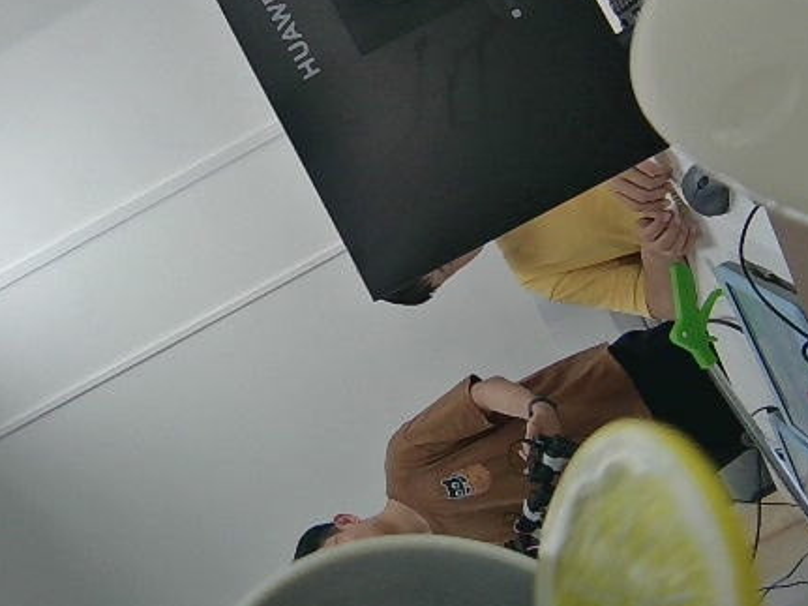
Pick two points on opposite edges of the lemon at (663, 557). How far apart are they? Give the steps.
Physical size ~ 4.1 cm
Edges: (538, 557), (748, 557)
Size in the image = 748 - 538 = 210 px
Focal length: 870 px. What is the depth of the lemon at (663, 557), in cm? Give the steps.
Distance = focal length * physical size / size in the image = 870 * 4.1 / 210 = 17.0 cm
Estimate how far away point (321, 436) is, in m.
2.90
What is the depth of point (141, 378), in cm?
281.7
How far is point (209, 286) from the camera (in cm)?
275.6
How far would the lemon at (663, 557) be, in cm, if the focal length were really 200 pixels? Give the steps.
Distance = focal length * physical size / size in the image = 200 * 4.1 / 210 = 3.9 cm
